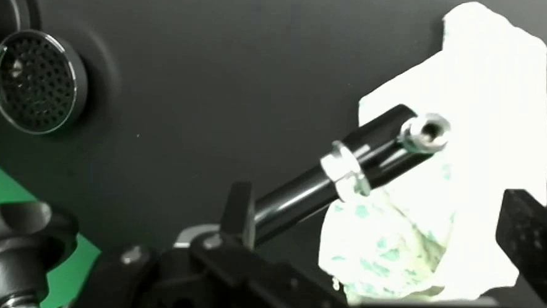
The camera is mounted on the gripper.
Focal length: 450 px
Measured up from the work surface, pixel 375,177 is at 157 mm.
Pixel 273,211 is 171 mm above the work surface.
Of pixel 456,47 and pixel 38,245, pixel 456,47 is lower.
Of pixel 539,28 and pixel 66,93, pixel 66,93 is higher.
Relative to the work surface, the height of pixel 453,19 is 15 mm.
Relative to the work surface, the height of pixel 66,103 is 31 mm.
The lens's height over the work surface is 366 mm.
